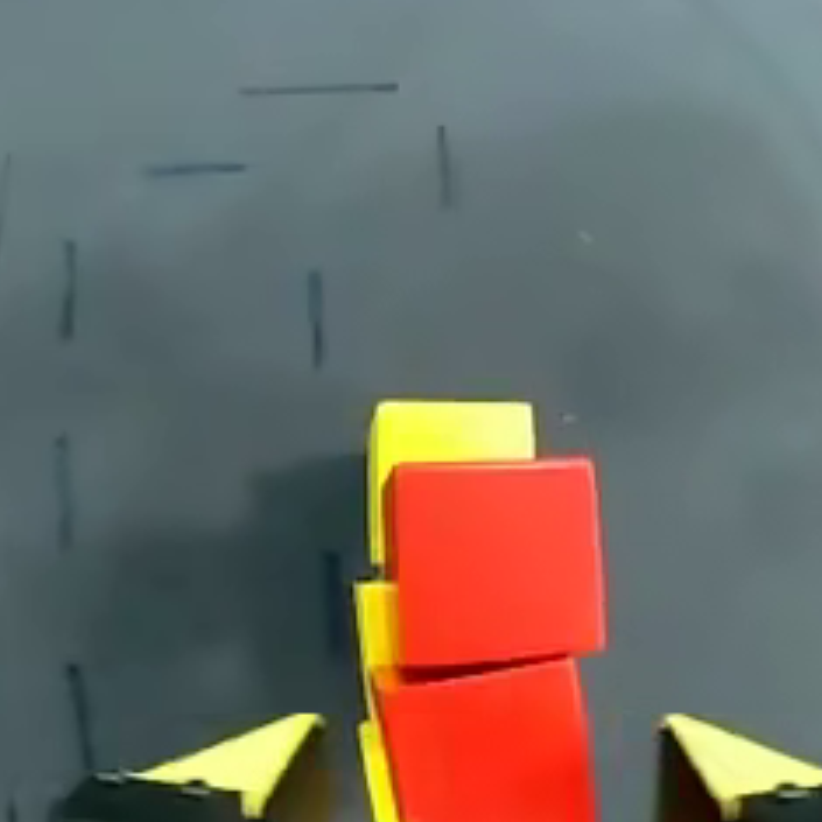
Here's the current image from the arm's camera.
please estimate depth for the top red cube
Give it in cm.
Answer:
10.8
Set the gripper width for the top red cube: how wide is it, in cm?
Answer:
3.2
